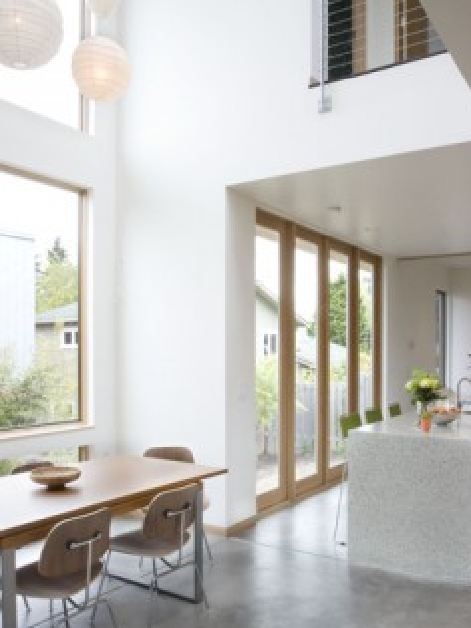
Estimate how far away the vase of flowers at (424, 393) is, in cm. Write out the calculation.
Endpoints: (411, 401), (438, 376)
Real size ≈ 26.3 cm
Size in the image = √((438 − 411)² + (401 − 376)²) = 37 px
Focal length ≈ 620 px
Distance from the camera = focal length × real size ÷ size in the image = 620 × 26.3 ÷ 37 = 440.7 cm
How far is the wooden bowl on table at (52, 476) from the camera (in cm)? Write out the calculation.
Endpoints: (29, 474), (82, 474)
Real size ≈ 27.5 cm
Size in the image = 82 − 29 = 53 px
Distance from the camera = focal length × real size ÷ size in the image = 620 × 27.5 ÷ 53 = 321.7 cm
